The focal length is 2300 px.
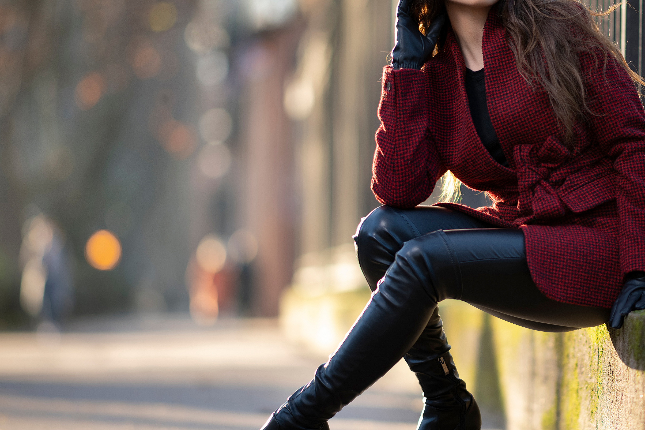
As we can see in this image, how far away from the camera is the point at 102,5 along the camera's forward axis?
44.3m

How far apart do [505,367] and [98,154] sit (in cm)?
4526

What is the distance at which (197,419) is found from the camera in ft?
37.1

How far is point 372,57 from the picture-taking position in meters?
20.3

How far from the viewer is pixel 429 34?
712cm

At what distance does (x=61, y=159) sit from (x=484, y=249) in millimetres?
47141

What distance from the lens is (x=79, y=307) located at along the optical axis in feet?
214

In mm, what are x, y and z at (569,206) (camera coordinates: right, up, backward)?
(671, 24, -6250)

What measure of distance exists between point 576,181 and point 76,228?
53949mm

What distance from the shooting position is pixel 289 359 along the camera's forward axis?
20.4m

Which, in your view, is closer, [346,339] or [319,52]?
[346,339]

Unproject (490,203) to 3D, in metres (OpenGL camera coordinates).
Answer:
(0.78, 0.05, -10.71)

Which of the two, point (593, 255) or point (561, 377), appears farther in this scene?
point (561, 377)

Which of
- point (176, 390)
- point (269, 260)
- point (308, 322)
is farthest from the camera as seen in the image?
point (269, 260)

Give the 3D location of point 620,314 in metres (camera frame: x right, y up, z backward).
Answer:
(0.79, -0.27, -6.11)

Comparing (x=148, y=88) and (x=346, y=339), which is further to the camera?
(x=148, y=88)

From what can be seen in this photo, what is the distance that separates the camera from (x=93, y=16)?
45.1 meters

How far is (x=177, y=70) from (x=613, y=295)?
6221cm

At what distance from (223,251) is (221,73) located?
604 cm

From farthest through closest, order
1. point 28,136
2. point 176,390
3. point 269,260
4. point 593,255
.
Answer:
point 28,136
point 269,260
point 176,390
point 593,255

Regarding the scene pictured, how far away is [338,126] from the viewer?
83.3 feet

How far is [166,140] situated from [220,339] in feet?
130

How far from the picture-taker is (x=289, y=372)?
17.4 meters
